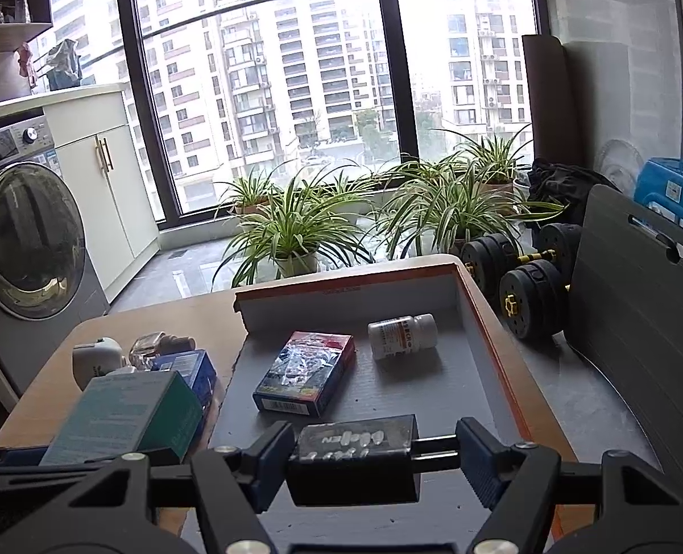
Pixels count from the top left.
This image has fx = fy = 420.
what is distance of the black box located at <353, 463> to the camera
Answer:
10.7 cm
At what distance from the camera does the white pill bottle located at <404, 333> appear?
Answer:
35.6 cm
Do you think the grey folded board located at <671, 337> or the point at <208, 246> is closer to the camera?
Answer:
The grey folded board located at <671, 337>
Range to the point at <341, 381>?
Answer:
35.3 cm
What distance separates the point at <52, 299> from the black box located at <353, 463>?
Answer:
137.3 cm
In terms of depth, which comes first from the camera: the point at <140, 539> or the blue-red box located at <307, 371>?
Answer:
The point at <140, 539>
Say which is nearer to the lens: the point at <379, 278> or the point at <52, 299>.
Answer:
The point at <379, 278>
